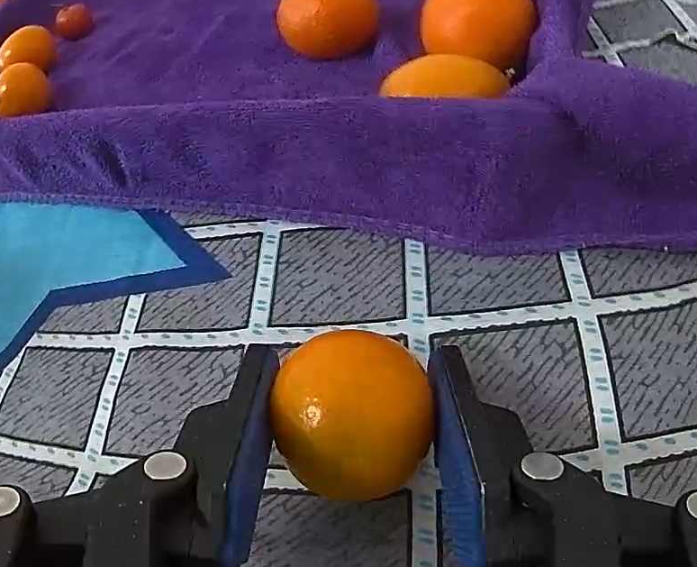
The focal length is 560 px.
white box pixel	can't see any white box
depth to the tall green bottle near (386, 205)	no tall green bottle in view
